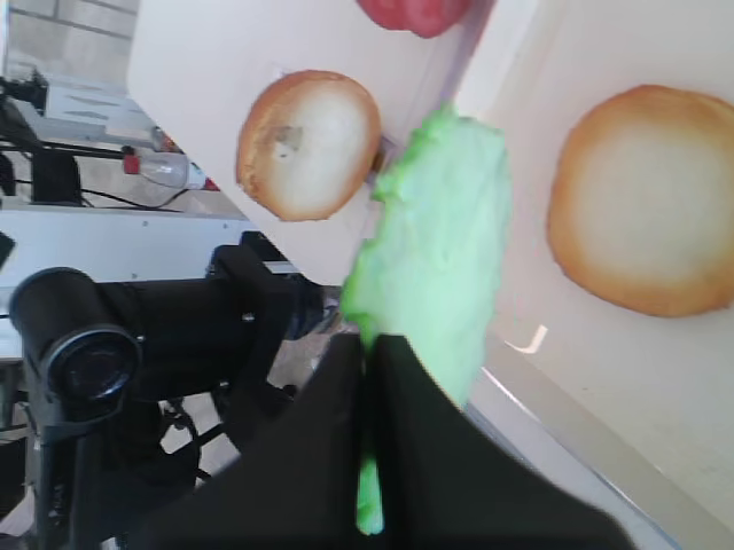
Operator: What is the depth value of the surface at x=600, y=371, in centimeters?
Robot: About 27.8 centimeters.
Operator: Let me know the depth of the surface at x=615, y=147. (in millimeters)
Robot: About 253 millimeters.
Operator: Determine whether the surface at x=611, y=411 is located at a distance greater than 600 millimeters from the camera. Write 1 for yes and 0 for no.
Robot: 0
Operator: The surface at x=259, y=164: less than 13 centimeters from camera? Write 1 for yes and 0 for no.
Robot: 0
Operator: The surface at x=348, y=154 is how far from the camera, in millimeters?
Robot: About 352 millimeters.
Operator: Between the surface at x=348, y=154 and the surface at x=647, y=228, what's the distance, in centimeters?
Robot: About 18.0 centimeters.
